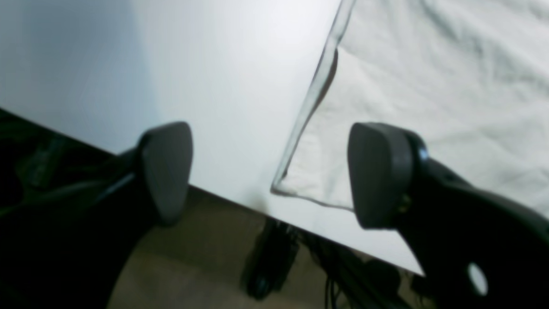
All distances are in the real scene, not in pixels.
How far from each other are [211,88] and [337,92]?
0.317 ft

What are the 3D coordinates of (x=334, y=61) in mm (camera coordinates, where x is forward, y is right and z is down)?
(194, 46, -72)

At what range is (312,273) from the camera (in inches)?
41.91

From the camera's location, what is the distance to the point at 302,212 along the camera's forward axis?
20.5 centimetres

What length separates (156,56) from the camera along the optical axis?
0.559 ft

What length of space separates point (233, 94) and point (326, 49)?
80mm

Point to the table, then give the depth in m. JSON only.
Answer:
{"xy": [181, 76], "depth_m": 0.175}

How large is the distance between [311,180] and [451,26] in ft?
0.576

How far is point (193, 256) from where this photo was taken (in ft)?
3.200

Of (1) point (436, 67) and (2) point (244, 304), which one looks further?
(2) point (244, 304)

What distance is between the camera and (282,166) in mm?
197

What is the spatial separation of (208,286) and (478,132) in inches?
41.15

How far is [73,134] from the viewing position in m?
0.166

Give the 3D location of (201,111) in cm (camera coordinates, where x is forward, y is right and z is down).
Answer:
(18.0, -5.3, -3.1)

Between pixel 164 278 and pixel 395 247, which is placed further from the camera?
pixel 164 278

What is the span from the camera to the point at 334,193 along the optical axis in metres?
0.208

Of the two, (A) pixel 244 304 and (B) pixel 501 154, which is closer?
(B) pixel 501 154

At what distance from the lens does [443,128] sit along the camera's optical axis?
8.66 inches
